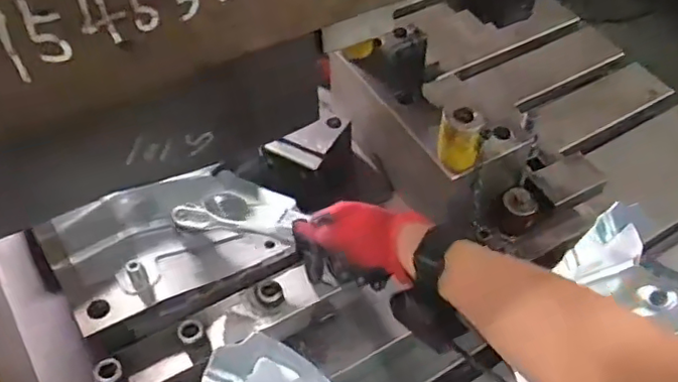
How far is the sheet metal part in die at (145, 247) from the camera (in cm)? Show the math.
Edge pixels: (59, 282), (294, 203)
True size: about 24.5 cm
Size in the image = sqrt((294 - 59)^2 + (282 - 203)^2) = 248 px
Focal length: about 600 px
Distance from the camera = focal length * true size / size in the image = 600 * 24.5 / 248 = 59.3 cm
